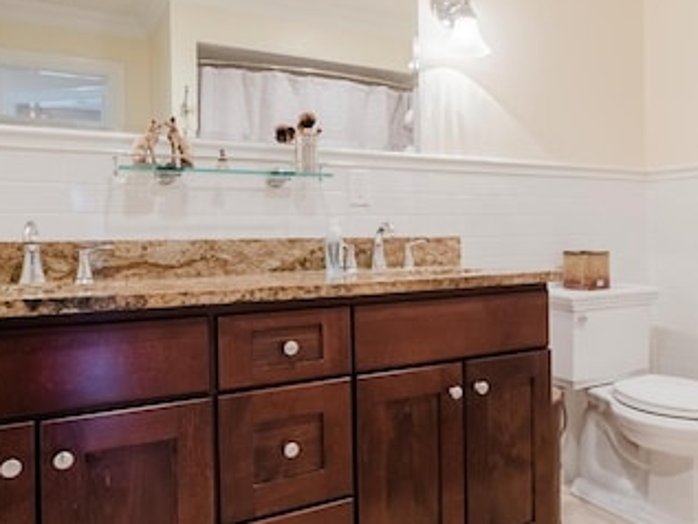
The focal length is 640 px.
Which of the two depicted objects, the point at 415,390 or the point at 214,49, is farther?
the point at 214,49

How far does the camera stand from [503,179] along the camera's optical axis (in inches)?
94.7

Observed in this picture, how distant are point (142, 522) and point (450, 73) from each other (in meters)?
1.71

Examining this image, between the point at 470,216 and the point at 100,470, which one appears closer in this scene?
the point at 100,470

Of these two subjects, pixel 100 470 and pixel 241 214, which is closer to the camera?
pixel 100 470

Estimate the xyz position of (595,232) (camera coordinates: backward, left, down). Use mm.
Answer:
(-2589, -1064, -127)

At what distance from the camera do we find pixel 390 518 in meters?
1.57

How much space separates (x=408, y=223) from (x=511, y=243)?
1.55 feet

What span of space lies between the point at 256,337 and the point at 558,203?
1.57 meters

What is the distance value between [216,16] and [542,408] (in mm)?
1528

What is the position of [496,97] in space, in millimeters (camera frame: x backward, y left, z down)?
(-2388, -583, -646)

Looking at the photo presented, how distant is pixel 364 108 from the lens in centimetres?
219

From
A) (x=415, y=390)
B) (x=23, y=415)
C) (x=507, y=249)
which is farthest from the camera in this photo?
(x=507, y=249)

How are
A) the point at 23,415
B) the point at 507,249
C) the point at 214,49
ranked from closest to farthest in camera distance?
1. the point at 23,415
2. the point at 214,49
3. the point at 507,249

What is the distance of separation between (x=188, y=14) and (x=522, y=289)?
130cm

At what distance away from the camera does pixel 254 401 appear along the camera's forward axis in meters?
1.42

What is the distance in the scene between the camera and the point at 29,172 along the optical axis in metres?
1.82

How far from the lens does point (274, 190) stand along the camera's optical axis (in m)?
2.06

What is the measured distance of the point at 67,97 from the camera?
1.86 meters

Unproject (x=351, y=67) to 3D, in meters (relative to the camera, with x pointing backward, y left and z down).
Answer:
(-2.17, -0.02, -0.68)

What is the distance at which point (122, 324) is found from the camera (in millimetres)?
1326

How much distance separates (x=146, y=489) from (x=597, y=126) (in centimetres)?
216

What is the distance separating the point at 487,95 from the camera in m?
2.37
